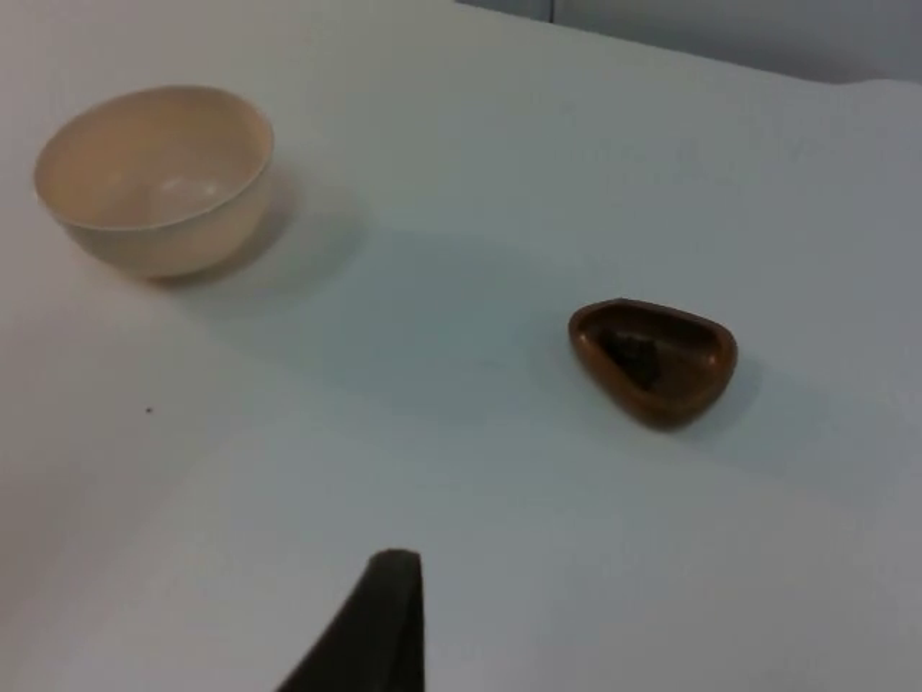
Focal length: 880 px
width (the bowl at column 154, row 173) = 13.3 cm
